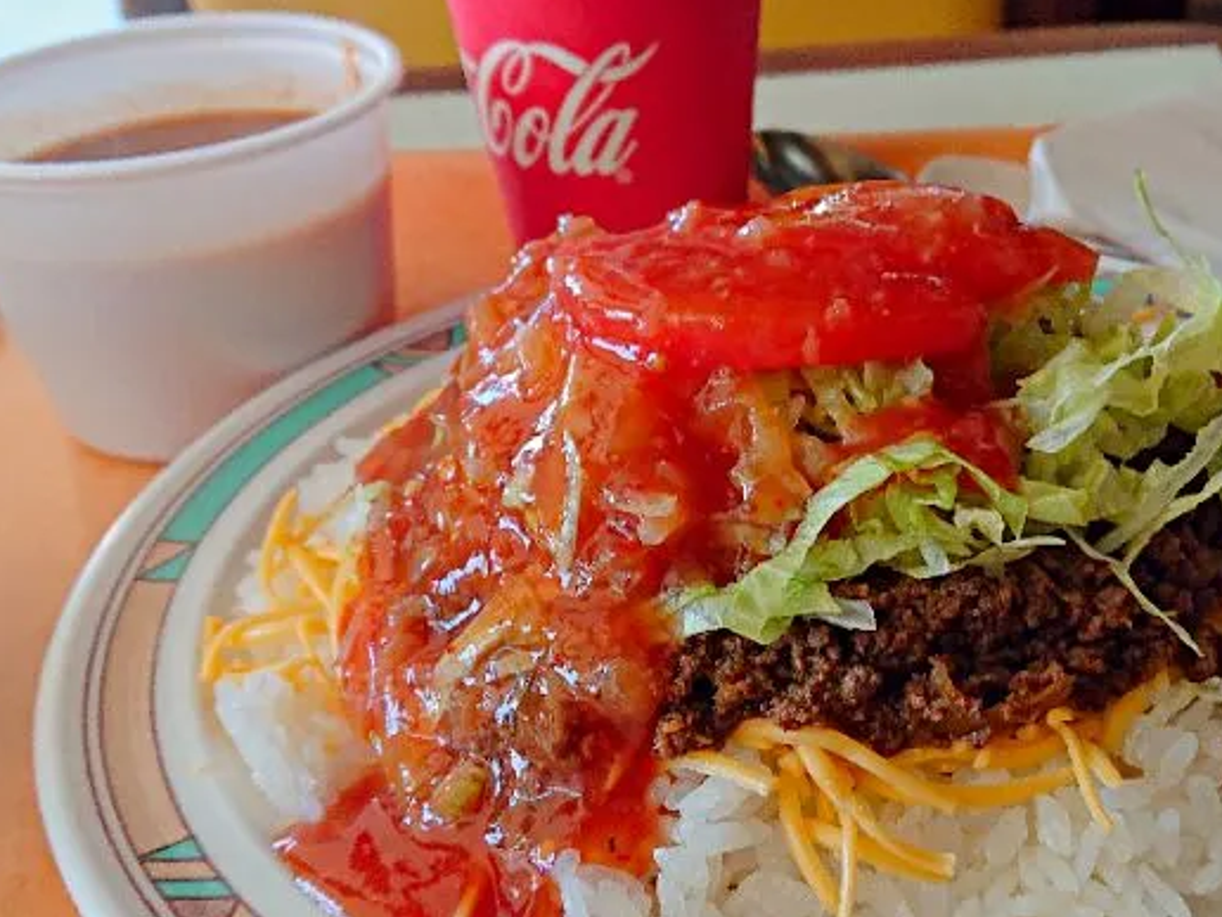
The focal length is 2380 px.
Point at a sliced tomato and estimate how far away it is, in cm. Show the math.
Location: (808, 278)
Edge pixels: (562, 302), (1092, 254)
Apparent span = sqrt((1092 - 562)^2 + (302 - 254)^2) = 532 px
Physical span ≈ 8.2 cm
Depth = focal length * physical span / apparent span = 2380 * 8.2 / 532 = 36.7 cm
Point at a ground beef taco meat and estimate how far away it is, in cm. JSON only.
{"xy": [979, 638], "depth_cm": 35.6}
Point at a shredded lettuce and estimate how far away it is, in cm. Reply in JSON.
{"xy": [1064, 467], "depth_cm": 36.6}
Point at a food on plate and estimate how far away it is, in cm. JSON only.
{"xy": [818, 610], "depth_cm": 35.2}
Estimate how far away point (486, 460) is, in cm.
38.4
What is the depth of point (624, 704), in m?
0.356
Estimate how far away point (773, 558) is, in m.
0.357
